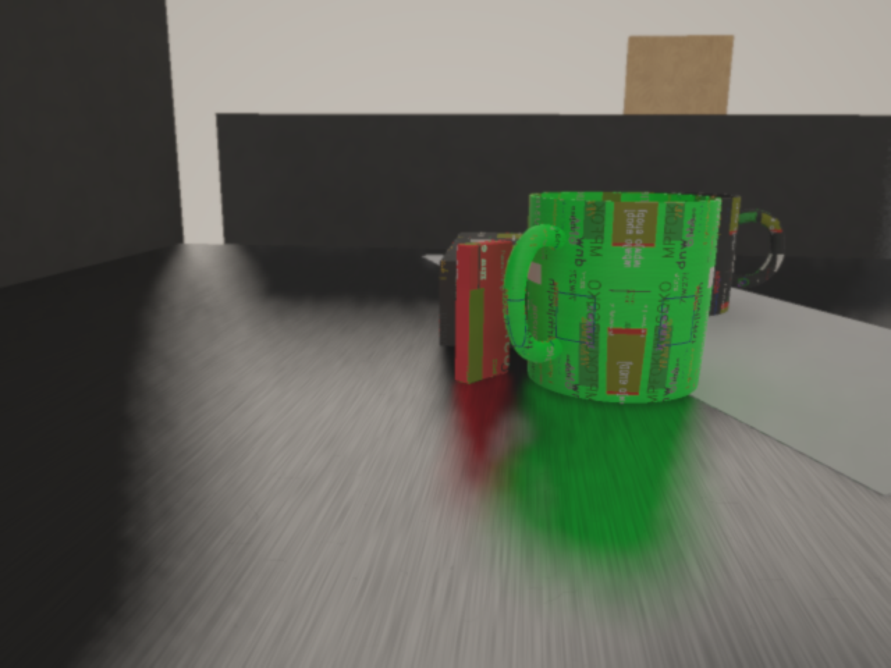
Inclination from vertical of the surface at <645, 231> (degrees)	0
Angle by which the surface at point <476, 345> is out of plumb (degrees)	0
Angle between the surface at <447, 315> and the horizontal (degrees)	90
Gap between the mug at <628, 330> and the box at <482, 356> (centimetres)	0.7
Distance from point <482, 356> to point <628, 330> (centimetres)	7.8
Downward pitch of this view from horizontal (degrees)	14
